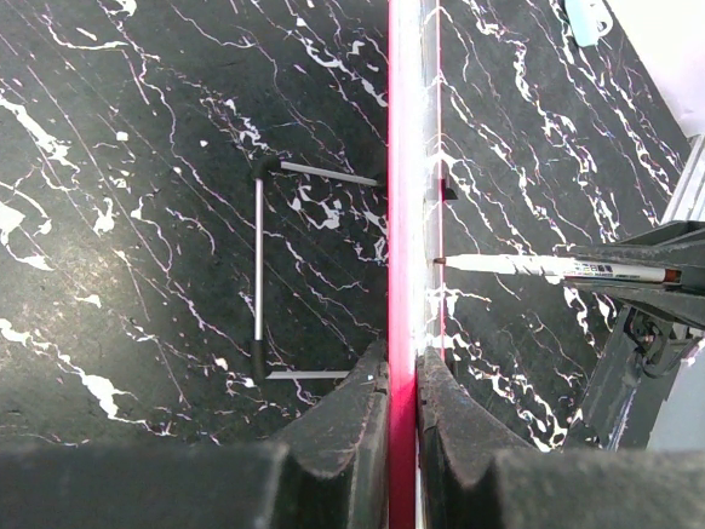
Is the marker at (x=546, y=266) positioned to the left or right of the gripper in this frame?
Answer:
right
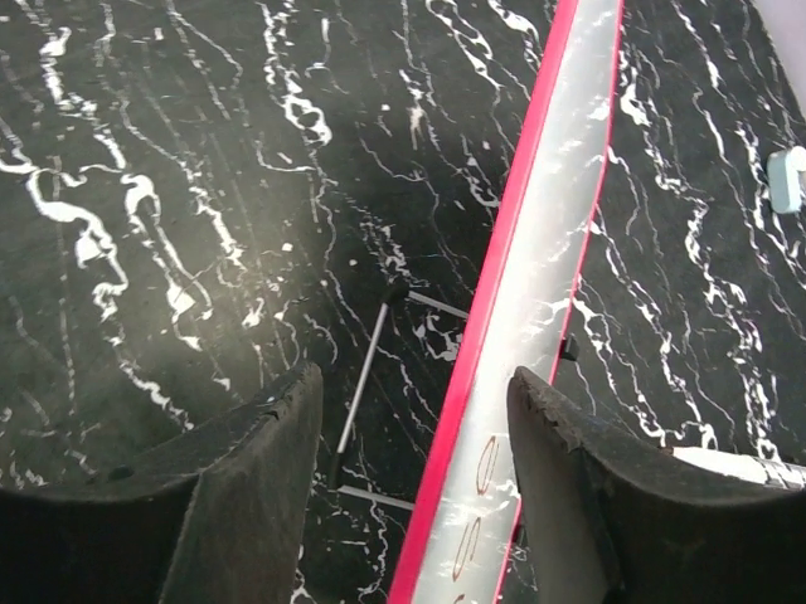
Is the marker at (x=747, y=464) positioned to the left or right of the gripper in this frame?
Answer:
right
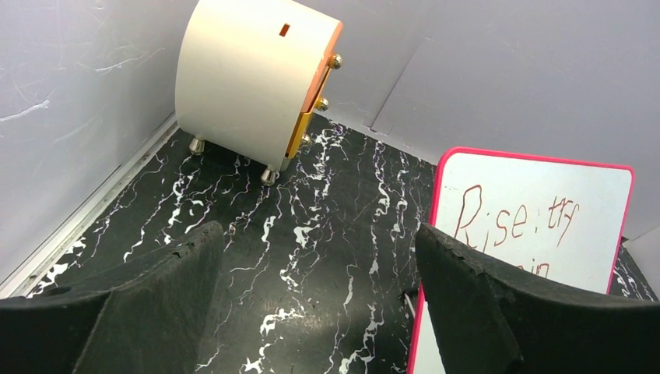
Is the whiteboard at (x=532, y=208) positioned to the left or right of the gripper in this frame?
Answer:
right
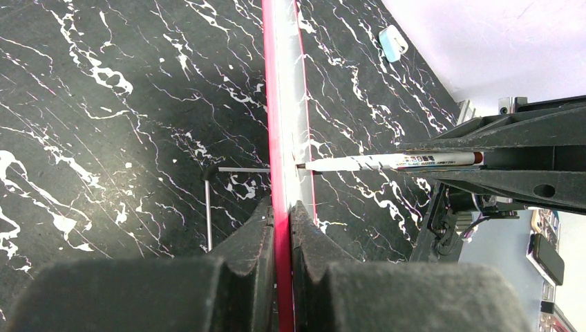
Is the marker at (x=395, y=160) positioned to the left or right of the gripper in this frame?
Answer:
right
